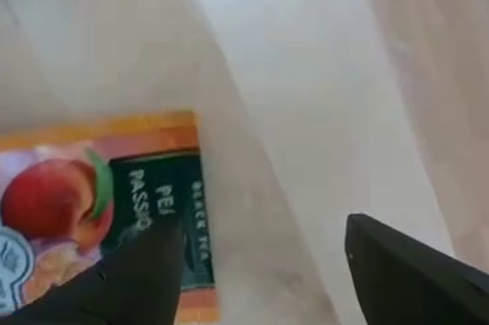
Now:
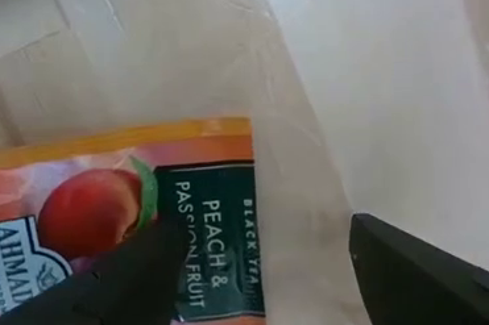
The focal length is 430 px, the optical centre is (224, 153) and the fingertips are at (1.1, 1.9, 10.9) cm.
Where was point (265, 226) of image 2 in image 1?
[211, 206]
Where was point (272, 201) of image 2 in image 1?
[216, 183]
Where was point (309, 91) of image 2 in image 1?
[241, 88]
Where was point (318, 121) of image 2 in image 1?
[250, 115]
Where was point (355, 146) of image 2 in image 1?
[284, 137]
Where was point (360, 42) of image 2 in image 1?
[283, 45]
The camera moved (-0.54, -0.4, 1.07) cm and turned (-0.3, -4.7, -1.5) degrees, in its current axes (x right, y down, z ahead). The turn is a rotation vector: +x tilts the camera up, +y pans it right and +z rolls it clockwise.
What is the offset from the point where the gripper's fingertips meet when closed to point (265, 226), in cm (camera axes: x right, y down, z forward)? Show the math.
Same point in image 1: (211, 206)
Lens distortion: small
Without the rotation = (211, 206) rotated by (0.3, 4.7, 1.5) degrees = (245, 204)
Parallax in y = 204 - 226 = -22 px
Pixels from centre = 204 - 153 = 51 px
Depth = (focal length * move down - pixels from centre * move ahead) / parallax = (430 * (-0.4) - 51 * 1.07) / (-22) = (-172 - 54.57) / (-22) = -226.57 / (-22) = 10.3 cm
Right of the camera = (x - centre x) * depth / focal length = (265 - 224) * 10.3 / 430 = 1.0 cm
Down from the camera = (y - centre y) * depth / focal length = (226 - 153) * 10.3 / 430 = 1.7 cm
From the fingertips = (right, down, depth) - fingertips = (1.0, 1.7, 10.3) - (1.1, 1.9, 10.9) = (-0.1, -0.2, -0.6) cm
Is that point where the fingertips would close? yes
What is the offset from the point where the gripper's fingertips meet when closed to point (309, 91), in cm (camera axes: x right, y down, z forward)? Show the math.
Same point in image 1: (241, 88)
Lens distortion: small
Without the rotation = (241, 88) rotated by (0.3, 4.7, 1.5) degrees = (278, 86)
Parallax in x = 278 - 309 = -31 px
Pixels from centre = 278 - 224 = 54 px
Depth = (focal length * move right - pixels from centre * move ahead) / parallax = (430 * (-0.54) - 54 * 1.07) / (-31) = (-232.2 - 57.78) / (-31) = -289.98 / (-31) = 9.4 cm
Right of the camera = (x - centre x) * depth / focal length = (309 - 224) * 9.4 / 430 = 1.9 cm
Down from the camera = (y - centre y) * depth / focal length = (91 - 153) * 9.4 / 430 = -1.4 cm
From the fingertips = (right, down, depth) - fingertips = (1.9, -1.4, 9.4) - (1.1, 1.9, 10.9) = (0.8, -3.3, -1.5) cm
Is that point where the fingertips would close? no
